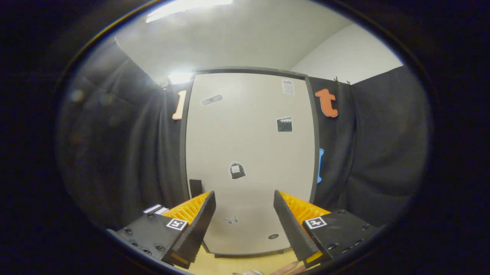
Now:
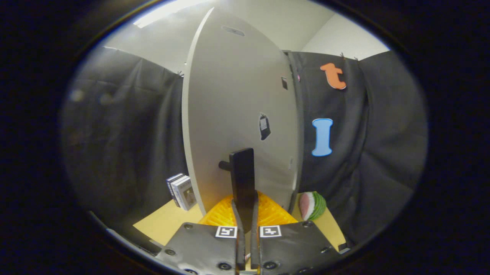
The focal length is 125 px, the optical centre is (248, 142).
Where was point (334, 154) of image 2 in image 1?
[324, 181]
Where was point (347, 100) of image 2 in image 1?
[337, 128]
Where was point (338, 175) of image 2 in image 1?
[326, 201]
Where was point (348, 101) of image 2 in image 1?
[339, 129]
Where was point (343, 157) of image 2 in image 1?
[332, 183]
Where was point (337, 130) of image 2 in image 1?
[327, 159]
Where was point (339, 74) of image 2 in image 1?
[332, 101]
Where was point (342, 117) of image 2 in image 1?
[333, 145]
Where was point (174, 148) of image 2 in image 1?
[148, 172]
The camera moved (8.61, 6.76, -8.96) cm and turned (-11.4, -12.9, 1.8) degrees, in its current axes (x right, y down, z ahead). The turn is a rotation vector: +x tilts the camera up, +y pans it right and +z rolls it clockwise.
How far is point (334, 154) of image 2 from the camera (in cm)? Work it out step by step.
In image 1: (324, 181)
Lens distortion: too large to triangulate
Depth by eye ≈ 73.3 cm
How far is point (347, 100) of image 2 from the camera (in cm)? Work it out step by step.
In image 1: (337, 128)
Lens distortion: too large to triangulate
Depth by eye ≈ 60.9 cm
